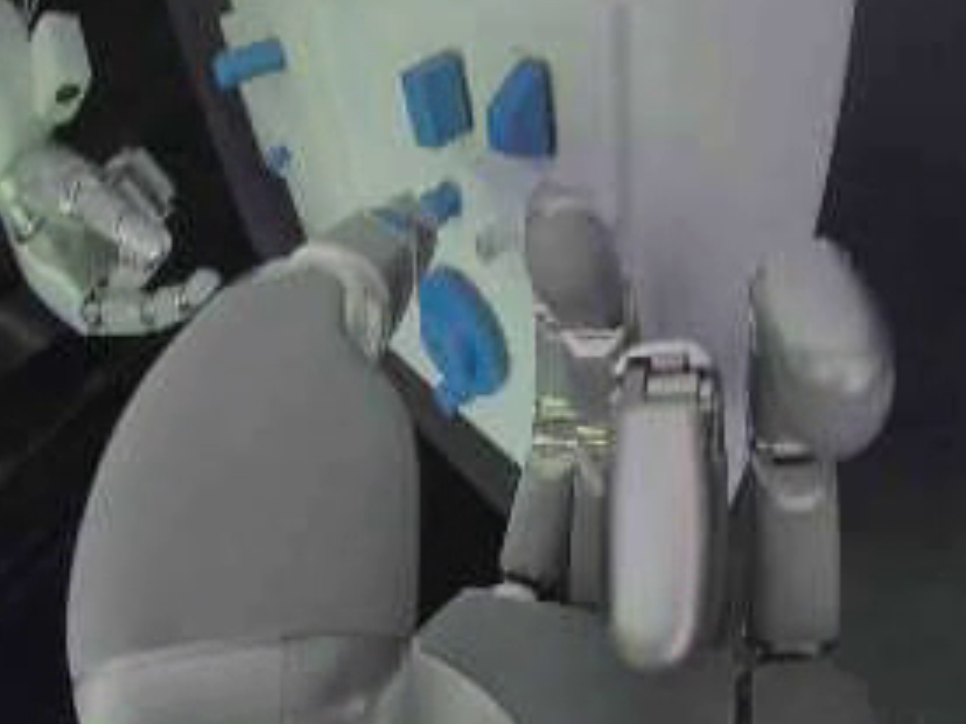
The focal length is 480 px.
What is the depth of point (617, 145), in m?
0.119
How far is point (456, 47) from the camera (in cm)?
14.5
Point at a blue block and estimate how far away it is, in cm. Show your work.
Location: (439, 96)
Endpoints: (406, 105), (468, 95)
Span in the image = √((468 − 406)² + (105 − 95)²) = 63 px
Physical span ≈ 2.0 cm
Depth = focal length × physical span / span in the image = 480 × 2.0 / 63 = 15.2 cm
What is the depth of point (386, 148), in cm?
21.4
